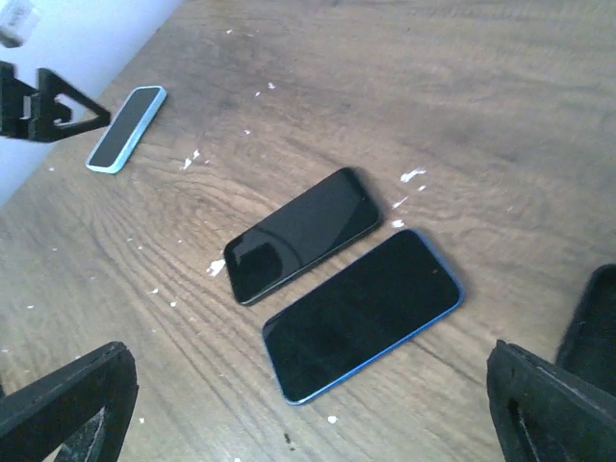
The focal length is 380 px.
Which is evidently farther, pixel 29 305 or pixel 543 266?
pixel 29 305

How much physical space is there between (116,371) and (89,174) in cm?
55.9

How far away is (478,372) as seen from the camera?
0.230 m

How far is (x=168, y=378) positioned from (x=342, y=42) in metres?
0.402

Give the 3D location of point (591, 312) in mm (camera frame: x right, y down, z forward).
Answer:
(167, 48, 217)

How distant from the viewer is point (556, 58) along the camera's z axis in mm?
306

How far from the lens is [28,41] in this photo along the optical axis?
24.53 inches

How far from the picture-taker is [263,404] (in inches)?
11.03

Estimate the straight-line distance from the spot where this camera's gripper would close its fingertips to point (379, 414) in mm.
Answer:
177

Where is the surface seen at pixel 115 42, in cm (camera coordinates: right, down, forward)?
(-36.5, -35.9, 70.9)

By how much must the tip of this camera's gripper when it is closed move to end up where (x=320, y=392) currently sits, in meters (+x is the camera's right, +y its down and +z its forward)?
(0.008, 0.077, 0.164)

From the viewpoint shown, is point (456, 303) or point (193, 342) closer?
point (456, 303)

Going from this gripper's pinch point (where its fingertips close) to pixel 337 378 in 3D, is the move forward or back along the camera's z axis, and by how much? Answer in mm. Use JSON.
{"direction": "forward", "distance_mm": 163}

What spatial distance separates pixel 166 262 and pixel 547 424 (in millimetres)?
378

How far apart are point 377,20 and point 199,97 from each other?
0.831 feet

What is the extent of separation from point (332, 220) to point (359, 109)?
0.431 feet

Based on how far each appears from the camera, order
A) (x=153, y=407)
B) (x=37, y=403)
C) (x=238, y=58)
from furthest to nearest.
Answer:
(x=238, y=58), (x=153, y=407), (x=37, y=403)

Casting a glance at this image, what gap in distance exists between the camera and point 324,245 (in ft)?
1.023

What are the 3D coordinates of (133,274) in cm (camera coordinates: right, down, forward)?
(-19.0, 4.8, 41.1)

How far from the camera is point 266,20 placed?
539 millimetres

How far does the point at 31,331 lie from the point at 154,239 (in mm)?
194

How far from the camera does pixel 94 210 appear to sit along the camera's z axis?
1.654 feet

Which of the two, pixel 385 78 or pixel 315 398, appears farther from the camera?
pixel 385 78

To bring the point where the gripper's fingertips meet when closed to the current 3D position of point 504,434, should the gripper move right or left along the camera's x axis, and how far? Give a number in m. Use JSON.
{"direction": "right", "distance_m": 0.044}

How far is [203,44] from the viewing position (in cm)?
58.7

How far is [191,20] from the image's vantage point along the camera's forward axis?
648mm

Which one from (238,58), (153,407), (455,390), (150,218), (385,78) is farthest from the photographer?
(238,58)
